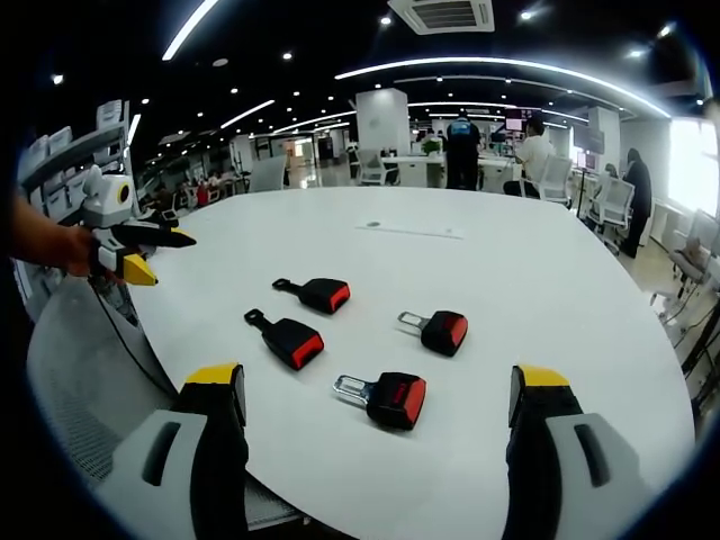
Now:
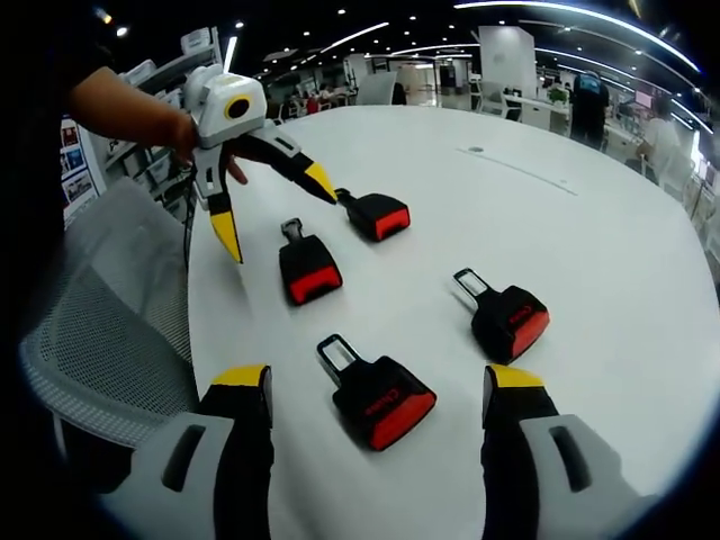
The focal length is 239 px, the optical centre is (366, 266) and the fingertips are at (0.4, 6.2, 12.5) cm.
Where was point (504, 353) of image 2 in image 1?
[450, 347]
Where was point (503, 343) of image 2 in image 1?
[446, 340]
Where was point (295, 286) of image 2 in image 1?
[294, 355]
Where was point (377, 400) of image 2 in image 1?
[396, 393]
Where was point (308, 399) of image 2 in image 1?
[344, 423]
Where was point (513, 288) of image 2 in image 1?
[438, 312]
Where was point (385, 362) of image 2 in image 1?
[386, 375]
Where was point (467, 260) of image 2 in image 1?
[400, 307]
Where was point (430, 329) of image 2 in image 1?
[397, 353]
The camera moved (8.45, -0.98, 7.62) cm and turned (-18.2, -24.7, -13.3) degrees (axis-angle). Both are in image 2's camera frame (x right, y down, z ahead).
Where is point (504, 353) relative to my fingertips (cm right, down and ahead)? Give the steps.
In image 1: (450, 347)
Lens distortion: too large to triangulate
Estimated depth ≈ 13.5 cm
Right of the camera ≈ 9.4 cm
Down from the camera ≈ 6.0 cm
From the fingertips = (right, down, depth) - fingertips = (9.4, 6.0, 13.5) - (0.4, 6.2, 12.5) = (9.0, -0.2, 1.0) cm
If I closed now, would that point be between the fingertips? no
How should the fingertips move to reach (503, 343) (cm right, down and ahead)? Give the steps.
In image 1: (446, 340)
Lens distortion: too large to triangulate
Estimated depth ≈ 13.5 cm
Right of the camera ≈ 9.2 cm
Down from the camera ≈ 5.2 cm
From the fingertips = (right, down, depth) - fingertips = (9.2, 5.2, 13.5) - (0.4, 6.2, 12.5) = (8.8, -1.0, 1.0) cm
If I closed now, would that point be between the fingertips? no
